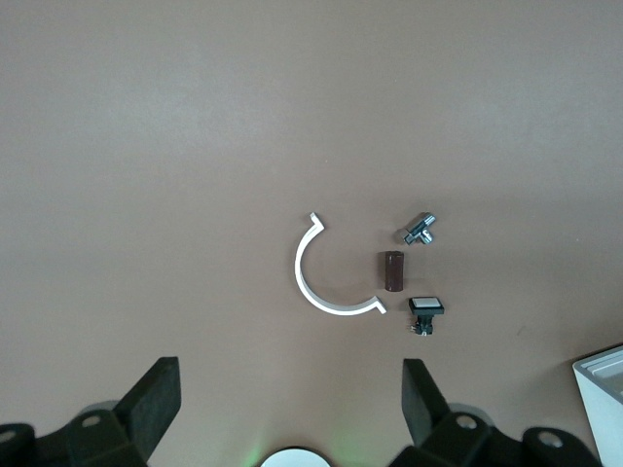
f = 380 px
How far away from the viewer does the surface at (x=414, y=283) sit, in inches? 24.7 inches
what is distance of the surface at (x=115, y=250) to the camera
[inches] 24.3 inches
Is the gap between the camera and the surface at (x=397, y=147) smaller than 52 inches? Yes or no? yes
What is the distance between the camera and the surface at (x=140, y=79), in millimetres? 557 millimetres
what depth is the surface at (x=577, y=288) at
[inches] 24.8 inches
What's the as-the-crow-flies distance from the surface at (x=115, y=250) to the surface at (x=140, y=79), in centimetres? 27.3 centimetres
